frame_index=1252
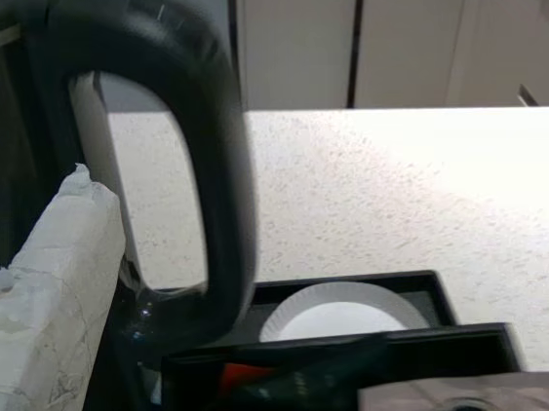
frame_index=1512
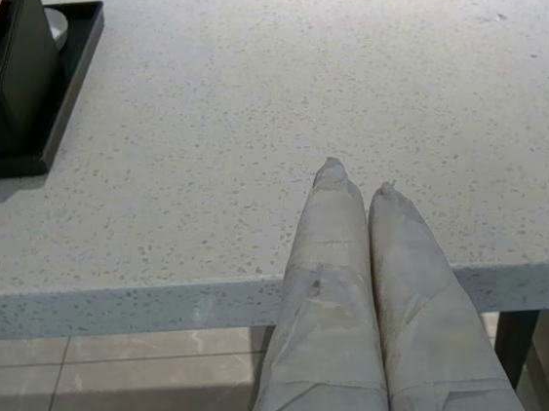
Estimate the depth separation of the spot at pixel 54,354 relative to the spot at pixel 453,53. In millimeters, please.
884 mm
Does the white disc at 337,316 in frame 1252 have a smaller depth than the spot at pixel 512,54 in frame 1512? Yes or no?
yes
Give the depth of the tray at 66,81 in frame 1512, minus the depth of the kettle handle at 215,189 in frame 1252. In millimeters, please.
230 mm
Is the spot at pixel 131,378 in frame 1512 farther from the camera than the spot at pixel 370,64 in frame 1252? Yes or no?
no
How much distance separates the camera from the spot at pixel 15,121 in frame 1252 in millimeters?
205 mm
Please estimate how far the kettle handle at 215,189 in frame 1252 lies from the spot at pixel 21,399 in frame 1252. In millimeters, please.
145 mm
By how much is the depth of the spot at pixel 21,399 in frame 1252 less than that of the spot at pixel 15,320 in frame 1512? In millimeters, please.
248 mm
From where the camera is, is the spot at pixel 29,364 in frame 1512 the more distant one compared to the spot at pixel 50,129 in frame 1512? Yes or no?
yes
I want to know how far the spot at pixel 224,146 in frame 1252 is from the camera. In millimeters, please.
210 mm
